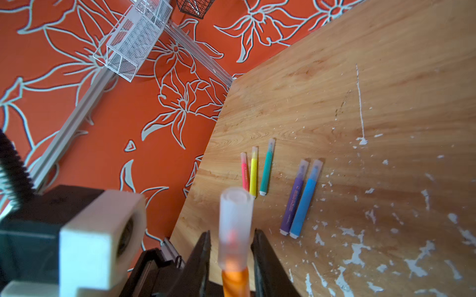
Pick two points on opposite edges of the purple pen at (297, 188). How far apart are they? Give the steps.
Actual size ≈ 13.6 cm
Edges: (283, 234), (306, 160)
Size in pixels = √((306 − 283)² + (234 − 160)²) = 77 px
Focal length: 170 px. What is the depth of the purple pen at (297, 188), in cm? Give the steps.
Distance = focal length × actual size / size in pixels = 170 × 13.6 / 77 = 30.0 cm
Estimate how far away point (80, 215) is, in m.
0.073
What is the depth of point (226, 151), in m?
0.585
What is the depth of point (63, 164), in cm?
49.9
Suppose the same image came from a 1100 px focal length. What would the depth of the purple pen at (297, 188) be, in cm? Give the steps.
Distance = focal length × actual size / size in pixels = 1100 × 13.6 / 77 = 194.3 cm
